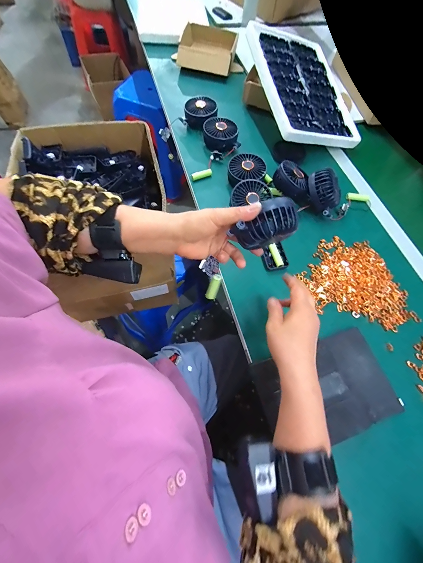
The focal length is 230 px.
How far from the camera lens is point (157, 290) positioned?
0.52 meters

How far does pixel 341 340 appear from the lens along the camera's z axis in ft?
1.28

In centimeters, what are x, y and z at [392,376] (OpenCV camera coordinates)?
(30.7, 16.0, 38.6)

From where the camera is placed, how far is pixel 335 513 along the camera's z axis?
0.21m

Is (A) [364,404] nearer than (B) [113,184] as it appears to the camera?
Yes

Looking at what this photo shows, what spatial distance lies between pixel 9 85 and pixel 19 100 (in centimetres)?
9.2

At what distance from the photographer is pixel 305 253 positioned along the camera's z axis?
47.1 cm

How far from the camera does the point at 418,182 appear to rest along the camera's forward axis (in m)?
0.75

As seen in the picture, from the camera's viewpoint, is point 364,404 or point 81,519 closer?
point 81,519

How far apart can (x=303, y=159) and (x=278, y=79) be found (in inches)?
7.69

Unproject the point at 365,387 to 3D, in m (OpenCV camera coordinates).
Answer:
(0.247, 0.170, 0.366)

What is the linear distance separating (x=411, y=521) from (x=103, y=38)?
2687mm

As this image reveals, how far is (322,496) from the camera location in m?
0.21

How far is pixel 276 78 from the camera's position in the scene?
549 millimetres

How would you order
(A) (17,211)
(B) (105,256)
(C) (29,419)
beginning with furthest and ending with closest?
(B) (105,256), (A) (17,211), (C) (29,419)

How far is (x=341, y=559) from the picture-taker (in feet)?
0.63

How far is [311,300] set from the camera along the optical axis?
0.30 m

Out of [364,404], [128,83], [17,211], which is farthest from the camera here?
[128,83]

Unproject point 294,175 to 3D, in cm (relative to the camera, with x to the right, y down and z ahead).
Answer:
(17.8, -22.9, 48.9)

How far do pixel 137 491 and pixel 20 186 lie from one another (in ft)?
1.00

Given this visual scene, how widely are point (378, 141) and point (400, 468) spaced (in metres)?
0.84

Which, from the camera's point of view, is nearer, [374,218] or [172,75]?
[374,218]

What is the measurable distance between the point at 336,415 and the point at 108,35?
2.43m
